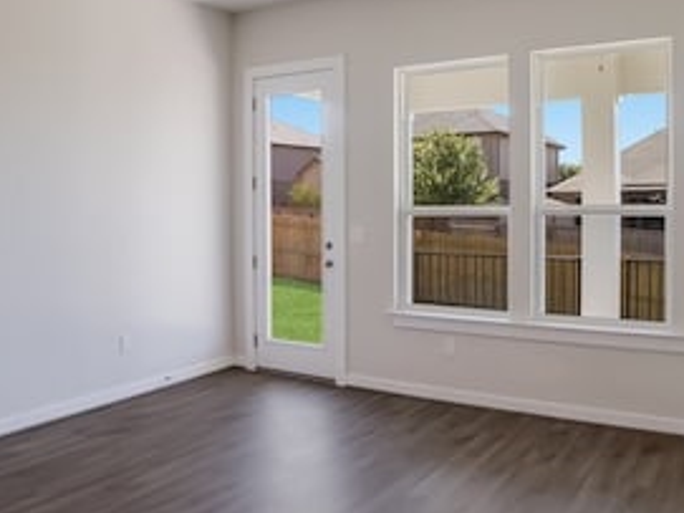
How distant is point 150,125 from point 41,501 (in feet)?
8.89

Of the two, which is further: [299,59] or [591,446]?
[299,59]

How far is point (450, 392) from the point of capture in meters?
4.96

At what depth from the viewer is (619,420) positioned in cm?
432

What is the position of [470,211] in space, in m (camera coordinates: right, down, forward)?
(0.91, -0.33, 4.92)

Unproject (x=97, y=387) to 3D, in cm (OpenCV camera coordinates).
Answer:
(-164, 86, 498)

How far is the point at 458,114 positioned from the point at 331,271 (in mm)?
1522

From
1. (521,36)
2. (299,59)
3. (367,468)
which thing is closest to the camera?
(367,468)

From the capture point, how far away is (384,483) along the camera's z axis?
11.8 ft

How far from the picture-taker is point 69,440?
4.32m

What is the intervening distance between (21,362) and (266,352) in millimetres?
1931

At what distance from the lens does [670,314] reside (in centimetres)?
414

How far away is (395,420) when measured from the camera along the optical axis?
4573 mm

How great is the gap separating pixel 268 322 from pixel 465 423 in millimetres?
2008

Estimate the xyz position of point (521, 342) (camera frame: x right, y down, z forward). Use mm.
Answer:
(1179, 544, 4657)

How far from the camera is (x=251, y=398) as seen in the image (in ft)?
16.8

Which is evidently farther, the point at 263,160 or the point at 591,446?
the point at 263,160

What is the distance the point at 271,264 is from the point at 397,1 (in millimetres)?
2304

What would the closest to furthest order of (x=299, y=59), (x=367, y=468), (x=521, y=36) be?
(x=367, y=468), (x=521, y=36), (x=299, y=59)

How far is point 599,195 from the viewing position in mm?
4446

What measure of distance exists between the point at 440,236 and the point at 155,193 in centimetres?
213

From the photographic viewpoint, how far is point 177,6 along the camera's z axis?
5324 mm
